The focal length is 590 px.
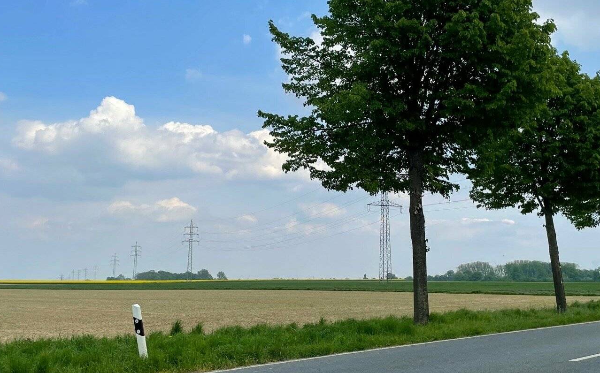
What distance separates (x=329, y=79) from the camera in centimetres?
1662

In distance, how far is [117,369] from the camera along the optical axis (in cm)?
895

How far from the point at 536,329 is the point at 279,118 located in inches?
366

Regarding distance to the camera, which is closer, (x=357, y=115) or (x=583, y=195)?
(x=357, y=115)

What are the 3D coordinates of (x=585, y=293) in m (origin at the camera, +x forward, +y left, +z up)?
(57.89, -28.48, -10.70)

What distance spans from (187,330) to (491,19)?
480 inches

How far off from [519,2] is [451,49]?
2.35 meters

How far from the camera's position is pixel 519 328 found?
1645 centimetres

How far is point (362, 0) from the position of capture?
48.3 feet

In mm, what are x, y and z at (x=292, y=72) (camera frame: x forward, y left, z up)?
(17479, 211, 3409)

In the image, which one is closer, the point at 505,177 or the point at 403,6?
the point at 403,6

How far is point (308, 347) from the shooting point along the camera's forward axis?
443 inches

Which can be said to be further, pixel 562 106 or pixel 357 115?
pixel 562 106

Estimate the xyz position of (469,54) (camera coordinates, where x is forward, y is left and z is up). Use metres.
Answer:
(15.12, -4.45, 3.48)

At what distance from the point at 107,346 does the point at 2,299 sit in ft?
156

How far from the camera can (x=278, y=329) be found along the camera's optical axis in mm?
14308

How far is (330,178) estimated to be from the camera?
57.5 feet

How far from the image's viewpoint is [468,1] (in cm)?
1470

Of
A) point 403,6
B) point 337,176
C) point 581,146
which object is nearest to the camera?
point 403,6

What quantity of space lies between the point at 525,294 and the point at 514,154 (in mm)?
41454

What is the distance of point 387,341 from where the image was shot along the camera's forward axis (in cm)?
1272

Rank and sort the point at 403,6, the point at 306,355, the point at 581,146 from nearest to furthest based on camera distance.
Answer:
the point at 306,355, the point at 403,6, the point at 581,146

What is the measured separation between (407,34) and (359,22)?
1.48 metres
